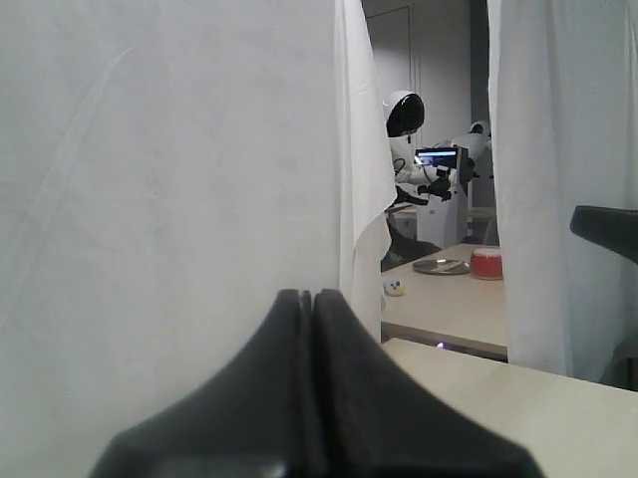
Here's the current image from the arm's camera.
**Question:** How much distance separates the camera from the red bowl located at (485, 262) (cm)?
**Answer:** About 180.1 cm from the camera.

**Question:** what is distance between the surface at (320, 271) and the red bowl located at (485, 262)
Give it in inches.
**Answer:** Straight line: 39.0 in.

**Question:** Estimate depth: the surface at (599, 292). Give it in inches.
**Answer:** It's about 53.0 in away.

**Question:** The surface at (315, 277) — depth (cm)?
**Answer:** It's 101.2 cm away.

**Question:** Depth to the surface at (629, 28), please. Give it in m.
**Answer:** About 1.156 m.

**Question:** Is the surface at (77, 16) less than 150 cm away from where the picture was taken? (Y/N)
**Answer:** Y

